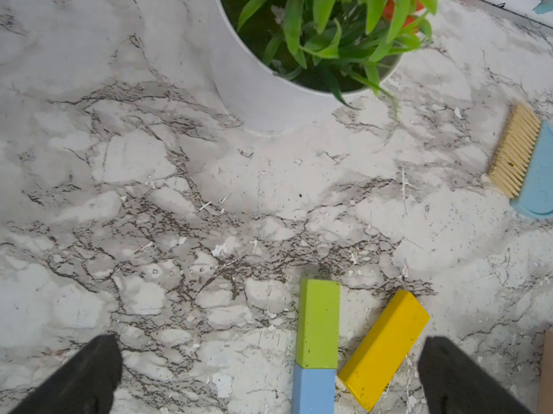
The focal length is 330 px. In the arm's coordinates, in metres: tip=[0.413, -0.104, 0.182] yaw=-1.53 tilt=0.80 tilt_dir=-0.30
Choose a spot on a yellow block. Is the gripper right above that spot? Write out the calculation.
Yellow block: pixel (372, 366)
Going straight down, the gripper lands at: (195, 295)
Gap right in the image ≈ 0.141 m
Gap up in the image ≈ -0.052 m
Image right, in the arm's axes = (cos(yaw), sin(yaw)) = (cos(-1.53), sin(-1.53)) = (0.041, -0.999)
Image up, in the arm's axes = (-sin(yaw), cos(yaw)) = (0.999, 0.041)
Move = gap right × image right + gap up × image up = 0.141 × (0.041, -0.999) + (-0.052) × (0.999, 0.041) = (-0.046, -0.143) m
Goal = tip + move = (0.413, -0.104) + (-0.046, -0.143) = (0.367, -0.247) m
Distance to move = √((-0.046)² + (-0.143)²) = 0.150 m
Lined up (within 0.02 m)? 0.150 ≥ 0.02, so no
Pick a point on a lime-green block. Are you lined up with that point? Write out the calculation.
Lime-green block: pixel (320, 295)
Going straight down, the gripper lands at: (195, 295)
Gap right in the image ≈ 0.096 m
Gap up in the image ≈ 0.000 m
Image right, in the arm's axes = (cos(yaw), sin(yaw)) = (cos(-1.53), sin(-1.53)) = (0.041, -0.999)
Image up, in the arm's axes = (-sin(yaw), cos(yaw)) = (0.999, 0.041)
Move = gap right × image right + gap up × image up = 0.096 × (0.041, -0.999) + 0.000 × (0.999, 0.041) = (0.004, -0.096) m
Goal = tip + move = (0.413, -0.104) + (0.004, -0.096) = (0.417, -0.200) m
Distance to move = √(0.004² + (-0.096)²) = 0.096 m
Lined up (within 0.02 m)? 0.096 ≥ 0.02, so no
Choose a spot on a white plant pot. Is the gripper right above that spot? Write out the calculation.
White plant pot: pixel (274, 105)
Going straight down, the gripper lands at: (195, 295)
Gap right in the image ≈ 0.032 m
Gap up in the image ≈ 0.113 m
Image right, in the arm's axes = (cos(yaw), sin(yaw)) = (cos(-1.53), sin(-1.53)) = (0.041, -0.999)
Image up, in the arm's axes = (-sin(yaw), cos(yaw)) = (0.999, 0.041)
Move = gap right × image right + gap up × image up = 0.032 × (0.041, -0.999) + 0.113 × (0.999, 0.041) = (0.114, -0.027) m
Goal = tip + move = (0.413, -0.104) + (0.114, -0.027) = (0.527, -0.131) m
Distance to move = √(0.114² + (-0.027)²) = 0.117 m
Lined up (within 0.02 m)? 0.117 ≥ 0.02, so no
